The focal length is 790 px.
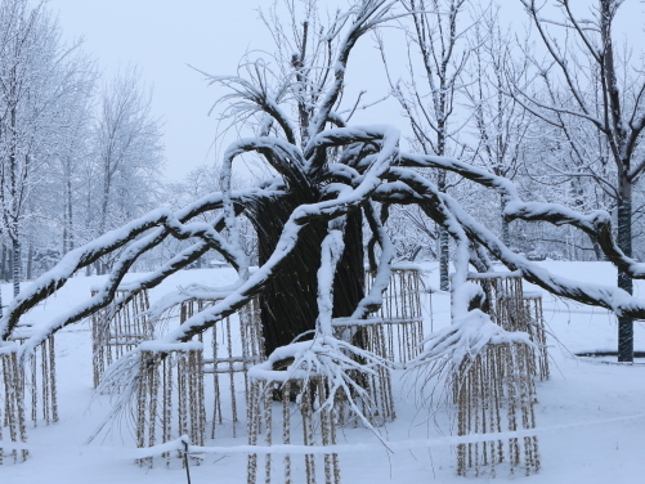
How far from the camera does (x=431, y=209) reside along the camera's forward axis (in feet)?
22.6

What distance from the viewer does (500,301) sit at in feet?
25.7

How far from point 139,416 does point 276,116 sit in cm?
301

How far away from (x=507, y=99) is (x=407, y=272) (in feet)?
26.8

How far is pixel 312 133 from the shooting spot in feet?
23.5

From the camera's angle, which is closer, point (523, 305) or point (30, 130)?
point (523, 305)

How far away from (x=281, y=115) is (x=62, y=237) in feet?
80.6

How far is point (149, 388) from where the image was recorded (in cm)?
578

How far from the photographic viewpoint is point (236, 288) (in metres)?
6.32

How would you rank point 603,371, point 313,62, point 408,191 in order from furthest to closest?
point 313,62, point 603,371, point 408,191

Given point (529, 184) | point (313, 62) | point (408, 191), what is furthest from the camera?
point (529, 184)

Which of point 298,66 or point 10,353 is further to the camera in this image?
point 298,66

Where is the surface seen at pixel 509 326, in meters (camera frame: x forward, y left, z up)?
(7.97, -1.80, -0.82)

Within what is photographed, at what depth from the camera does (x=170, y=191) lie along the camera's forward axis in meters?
34.1

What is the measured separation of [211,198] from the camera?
6.87m

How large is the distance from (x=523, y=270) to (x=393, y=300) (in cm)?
264

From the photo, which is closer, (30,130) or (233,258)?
(233,258)

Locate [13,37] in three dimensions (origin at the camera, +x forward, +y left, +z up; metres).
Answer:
(14.73, 5.98, 3.96)

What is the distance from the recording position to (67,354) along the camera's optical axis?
1171 centimetres

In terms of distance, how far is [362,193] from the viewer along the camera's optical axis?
247 inches

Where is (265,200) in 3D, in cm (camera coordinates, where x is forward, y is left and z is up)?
(711, 52, 38)

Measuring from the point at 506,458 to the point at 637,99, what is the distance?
5.32 m

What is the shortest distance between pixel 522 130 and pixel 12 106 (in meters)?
10.0
